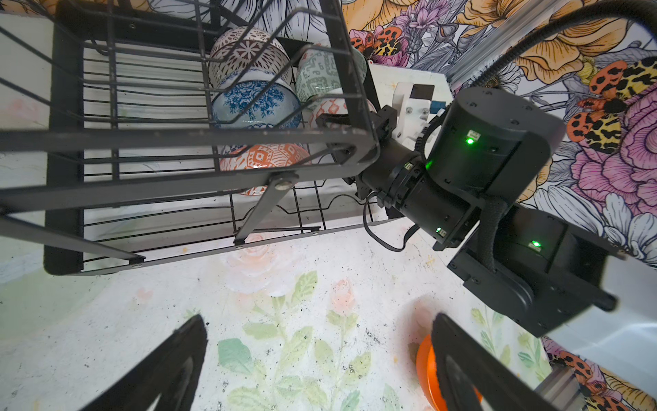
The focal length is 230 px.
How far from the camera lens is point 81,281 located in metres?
0.248

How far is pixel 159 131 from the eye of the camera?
6.4cm

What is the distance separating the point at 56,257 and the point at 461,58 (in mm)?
843

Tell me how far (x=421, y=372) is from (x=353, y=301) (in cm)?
13.1

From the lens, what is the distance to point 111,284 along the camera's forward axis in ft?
0.843

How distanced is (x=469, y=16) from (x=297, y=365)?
2.305 ft

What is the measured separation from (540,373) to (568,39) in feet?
2.125

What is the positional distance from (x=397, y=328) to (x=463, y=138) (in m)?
0.332

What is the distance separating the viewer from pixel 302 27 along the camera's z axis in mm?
425

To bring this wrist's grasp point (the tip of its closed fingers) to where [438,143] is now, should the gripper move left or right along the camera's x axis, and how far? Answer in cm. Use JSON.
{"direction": "right", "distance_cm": 8.7}

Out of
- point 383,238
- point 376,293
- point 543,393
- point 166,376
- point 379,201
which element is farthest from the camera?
point 543,393

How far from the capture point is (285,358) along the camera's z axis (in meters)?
0.305

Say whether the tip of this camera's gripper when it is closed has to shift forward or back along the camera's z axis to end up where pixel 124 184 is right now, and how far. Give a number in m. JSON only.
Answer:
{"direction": "back", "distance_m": 0.018}

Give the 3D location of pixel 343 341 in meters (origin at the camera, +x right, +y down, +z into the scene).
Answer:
(0.035, 0.198, 0.340)

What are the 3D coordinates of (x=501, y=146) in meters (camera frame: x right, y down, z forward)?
(0.111, -0.030, 0.141)

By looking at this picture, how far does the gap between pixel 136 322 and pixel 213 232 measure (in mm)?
117

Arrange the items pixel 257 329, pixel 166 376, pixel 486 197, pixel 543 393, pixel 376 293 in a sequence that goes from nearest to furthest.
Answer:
pixel 166 376
pixel 486 197
pixel 257 329
pixel 376 293
pixel 543 393

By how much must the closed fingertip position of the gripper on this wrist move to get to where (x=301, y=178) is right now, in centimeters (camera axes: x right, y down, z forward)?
(-0.8, -6.0, 1.9)

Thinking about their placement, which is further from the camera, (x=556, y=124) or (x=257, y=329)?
(x=257, y=329)

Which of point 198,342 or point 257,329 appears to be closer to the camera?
point 198,342

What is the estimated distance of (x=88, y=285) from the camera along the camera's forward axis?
0.819ft

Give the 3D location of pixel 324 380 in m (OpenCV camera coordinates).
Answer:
(0.006, 0.234, 0.316)

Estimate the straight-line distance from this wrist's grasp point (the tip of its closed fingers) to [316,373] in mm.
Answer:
280

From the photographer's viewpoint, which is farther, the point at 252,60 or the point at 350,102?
the point at 252,60

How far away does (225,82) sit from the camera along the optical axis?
260mm

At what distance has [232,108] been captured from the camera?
0.324 metres

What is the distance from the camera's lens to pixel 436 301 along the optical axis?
16.70 inches
